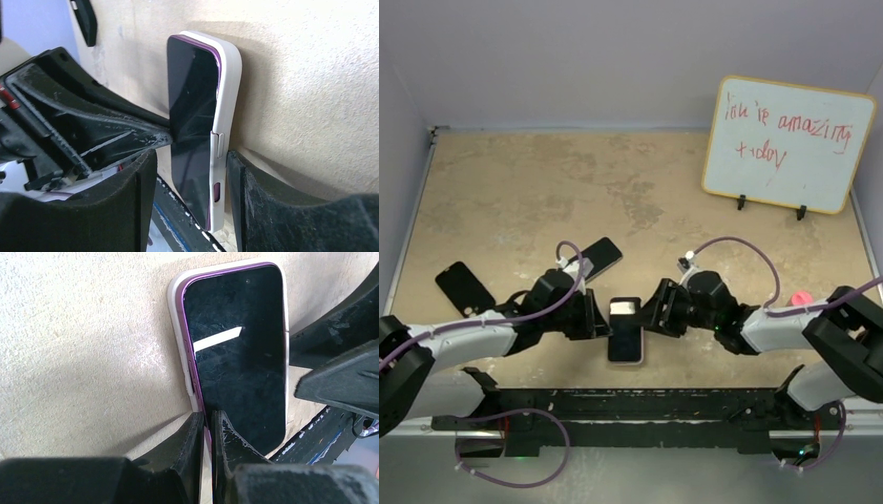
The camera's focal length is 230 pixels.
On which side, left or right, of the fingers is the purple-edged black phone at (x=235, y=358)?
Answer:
Right
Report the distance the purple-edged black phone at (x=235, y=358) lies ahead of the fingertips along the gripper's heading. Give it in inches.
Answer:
Approximately 0.9 in
